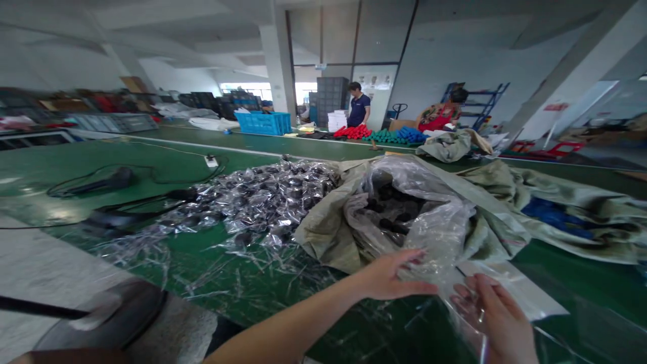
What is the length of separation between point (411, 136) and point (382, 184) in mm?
1284

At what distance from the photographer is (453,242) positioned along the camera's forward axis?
0.388 meters

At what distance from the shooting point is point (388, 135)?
1.769 m

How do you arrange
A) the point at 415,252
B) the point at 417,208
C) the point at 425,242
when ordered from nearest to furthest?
the point at 415,252 < the point at 425,242 < the point at 417,208

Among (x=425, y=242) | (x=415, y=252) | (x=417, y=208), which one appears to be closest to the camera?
(x=415, y=252)

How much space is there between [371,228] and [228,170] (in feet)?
3.717

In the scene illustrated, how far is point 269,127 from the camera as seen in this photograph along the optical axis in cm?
181.9

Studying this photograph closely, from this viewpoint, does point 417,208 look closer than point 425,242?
No

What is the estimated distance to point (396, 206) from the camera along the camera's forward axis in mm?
646

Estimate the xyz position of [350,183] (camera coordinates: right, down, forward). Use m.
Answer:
(0.072, -0.002, 0.495)

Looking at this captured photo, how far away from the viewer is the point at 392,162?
56.1 cm

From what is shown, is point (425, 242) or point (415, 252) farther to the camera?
point (425, 242)

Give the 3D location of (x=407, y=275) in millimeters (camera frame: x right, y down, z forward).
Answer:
(169, 258, 333)

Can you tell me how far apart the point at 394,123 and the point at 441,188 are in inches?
151.97

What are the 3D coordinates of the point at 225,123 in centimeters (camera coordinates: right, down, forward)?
(-139.9, -109.7, 213.8)

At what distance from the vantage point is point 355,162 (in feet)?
2.284

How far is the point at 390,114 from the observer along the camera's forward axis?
4502mm

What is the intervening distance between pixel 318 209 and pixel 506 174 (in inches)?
32.43

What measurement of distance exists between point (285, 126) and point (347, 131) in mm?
785

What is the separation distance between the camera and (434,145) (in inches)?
48.21

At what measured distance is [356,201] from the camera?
1.879 ft

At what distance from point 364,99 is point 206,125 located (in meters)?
2.376
